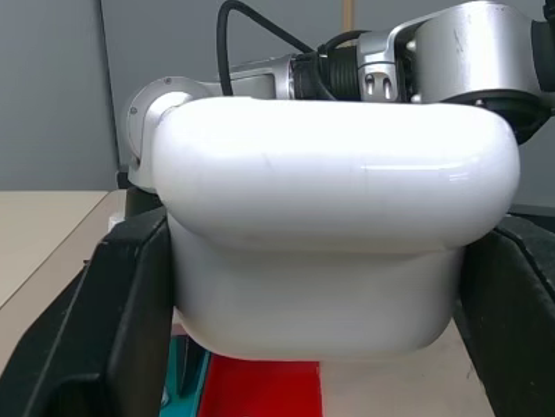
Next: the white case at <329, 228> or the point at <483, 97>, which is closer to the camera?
The white case at <329, 228>.
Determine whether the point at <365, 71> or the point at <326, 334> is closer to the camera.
The point at <326, 334>.
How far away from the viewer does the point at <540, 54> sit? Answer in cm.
28.3 centimetres.
